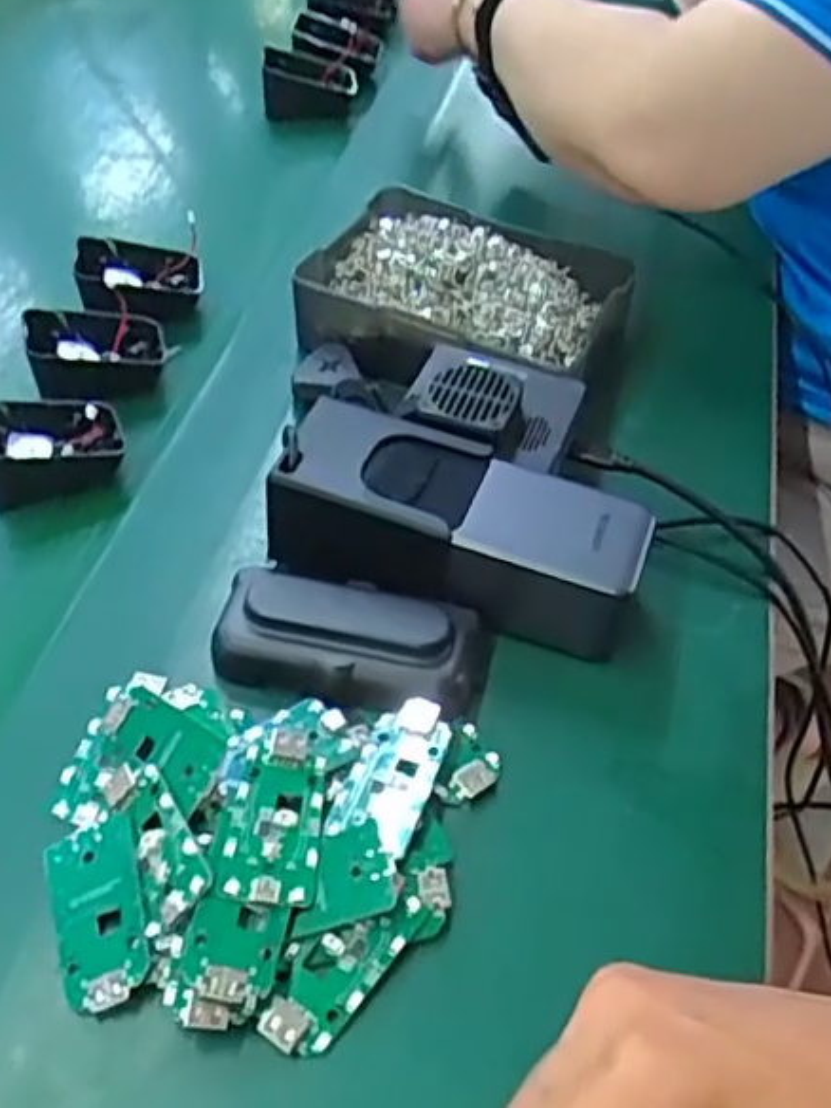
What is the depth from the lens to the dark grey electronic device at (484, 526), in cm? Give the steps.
Opposite edges: (269, 472), (638, 582)
Physical size across the line of sight ≈ 16.5 cm
Size in the image = √((638 - 269)² + (582 - 472)²) = 385 px
Focal length ≈ 1060 px
Depth = focal length × physical size / size in the image = 1060 × 16.5 / 385 = 45.4 cm
